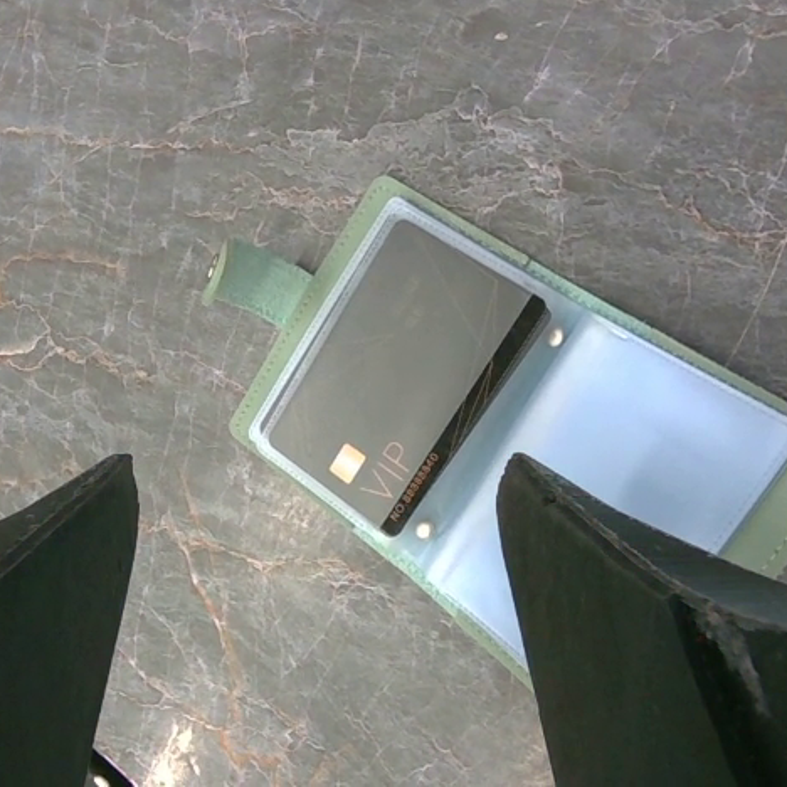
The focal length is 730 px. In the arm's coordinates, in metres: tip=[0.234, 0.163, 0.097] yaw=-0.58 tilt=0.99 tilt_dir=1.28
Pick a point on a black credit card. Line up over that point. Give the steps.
Black credit card: pixel (434, 328)
Going straight down, the gripper lands at: (423, 450)
Gap right in the image ≈ 0.004 m
Gap up in the image ≈ 0.037 m
Image right, in the arm's axes = (cos(yaw), sin(yaw)) = (cos(-0.58), sin(-0.58)) = (0.836, -0.548)
Image up, in the arm's axes = (-sin(yaw), cos(yaw)) = (0.548, 0.836)
Move = gap right × image right + gap up × image up = 0.004 × (0.836, -0.548) + 0.037 × (0.548, 0.836) = (0.024, 0.029) m
New position = tip + move = (0.234, 0.163) + (0.024, 0.029) = (0.258, 0.192) m
Distance to move = √(0.024² + 0.029²) = 0.038 m
Lined up already (within 0.02 m)? 0.038 ≥ 0.02, so no
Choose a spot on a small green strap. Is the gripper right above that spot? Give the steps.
Small green strap: pixel (256, 281)
Going straight down, the gripper lands at: (423, 450)
Gap right in the image ≈ -0.056 m
Gap up in the image ≈ 0.056 m
Image right, in the arm's axes = (cos(yaw), sin(yaw)) = (cos(-0.58), sin(-0.58)) = (0.836, -0.548)
Image up, in the arm's axes = (-sin(yaw), cos(yaw)) = (0.548, 0.836)
Move = gap right × image right + gap up × image up = -0.056 × (0.836, -0.548) + 0.056 × (0.548, 0.836) = (-0.016, 0.078) m
New position = tip + move = (0.234, 0.163) + (-0.016, 0.078) = (0.218, 0.241) m
Distance to move = √((-0.016)² + 0.078²) = 0.080 m
Lined up (within 0.02 m)? 0.080 ≥ 0.02, so no
